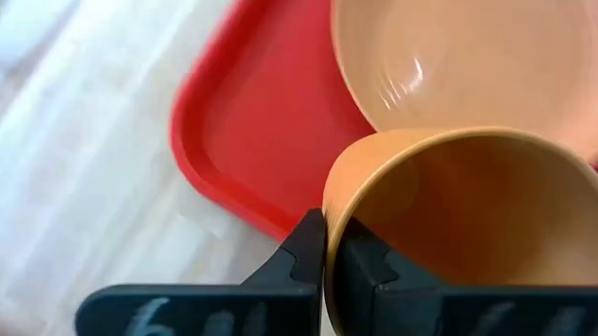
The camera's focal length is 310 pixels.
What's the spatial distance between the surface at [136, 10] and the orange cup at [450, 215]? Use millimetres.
295 mm

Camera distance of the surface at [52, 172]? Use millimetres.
261 mm

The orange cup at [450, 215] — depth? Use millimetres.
134 mm

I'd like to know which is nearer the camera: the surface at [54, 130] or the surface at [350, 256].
the surface at [350, 256]

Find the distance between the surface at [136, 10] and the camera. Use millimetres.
269 mm

